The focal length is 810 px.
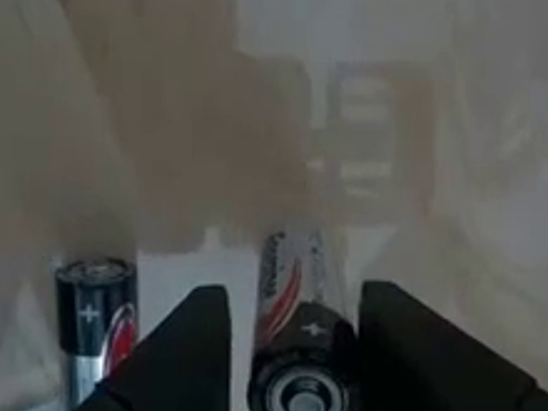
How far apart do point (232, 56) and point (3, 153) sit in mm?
44

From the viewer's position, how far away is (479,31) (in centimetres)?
14.9

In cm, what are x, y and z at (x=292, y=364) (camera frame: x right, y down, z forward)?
(0.2, 1.8, 9.5)

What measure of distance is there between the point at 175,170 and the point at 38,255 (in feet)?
0.10

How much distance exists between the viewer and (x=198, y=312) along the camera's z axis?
0.307 feet

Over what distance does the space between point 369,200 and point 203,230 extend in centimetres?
3.2

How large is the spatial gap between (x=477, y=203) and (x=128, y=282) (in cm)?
6.7

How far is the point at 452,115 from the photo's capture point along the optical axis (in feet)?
0.50

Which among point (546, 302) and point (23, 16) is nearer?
point (23, 16)

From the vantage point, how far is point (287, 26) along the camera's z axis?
143mm

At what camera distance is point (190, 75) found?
0.14 metres

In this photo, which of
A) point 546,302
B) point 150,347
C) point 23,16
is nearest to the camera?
point 150,347

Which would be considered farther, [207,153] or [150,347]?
[207,153]

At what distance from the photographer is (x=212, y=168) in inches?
5.79

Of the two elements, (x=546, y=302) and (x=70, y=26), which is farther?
(x=546, y=302)

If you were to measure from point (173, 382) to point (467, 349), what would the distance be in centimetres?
3.0

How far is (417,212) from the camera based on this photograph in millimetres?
156

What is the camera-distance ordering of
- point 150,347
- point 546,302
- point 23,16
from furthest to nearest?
point 546,302 > point 23,16 > point 150,347

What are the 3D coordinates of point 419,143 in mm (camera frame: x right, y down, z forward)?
(26, -12, 152)

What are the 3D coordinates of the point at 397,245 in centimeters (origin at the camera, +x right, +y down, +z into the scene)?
(2.3, 0.7, 15.7)

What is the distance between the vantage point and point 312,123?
148mm

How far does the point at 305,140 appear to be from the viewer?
14.9cm
